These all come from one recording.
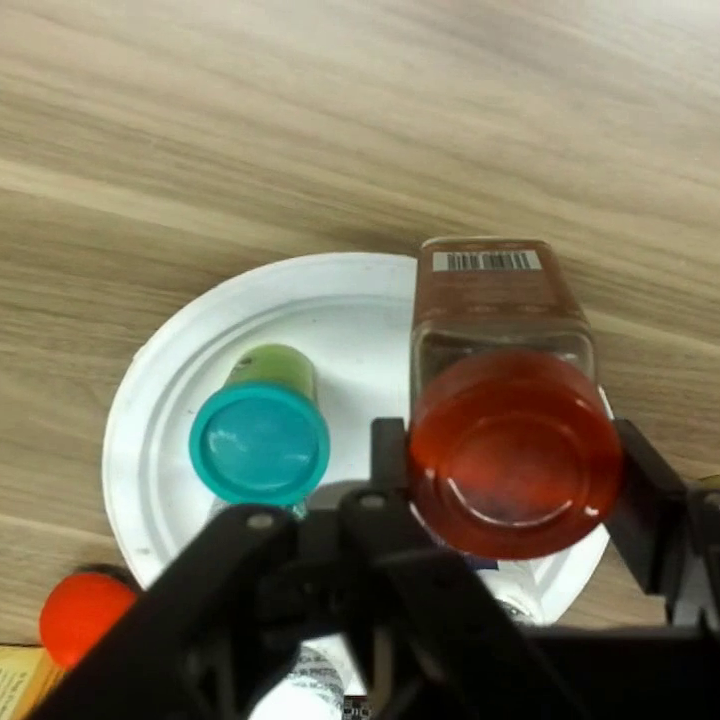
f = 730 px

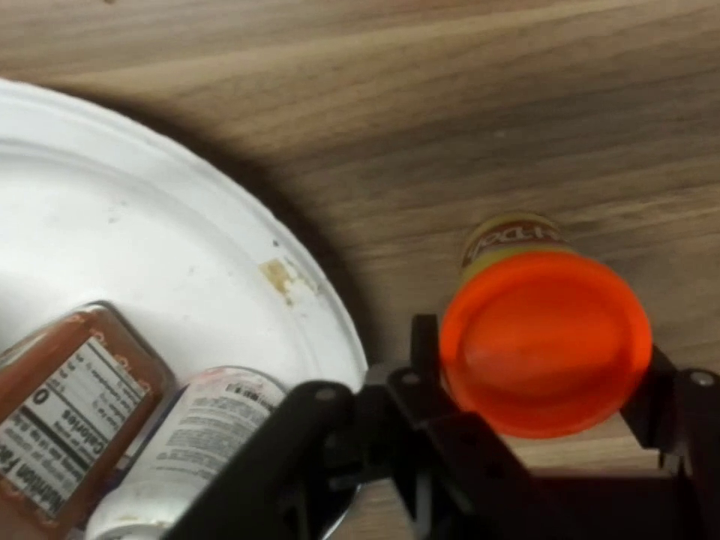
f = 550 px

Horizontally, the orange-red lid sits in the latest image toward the right.
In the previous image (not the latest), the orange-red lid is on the right.
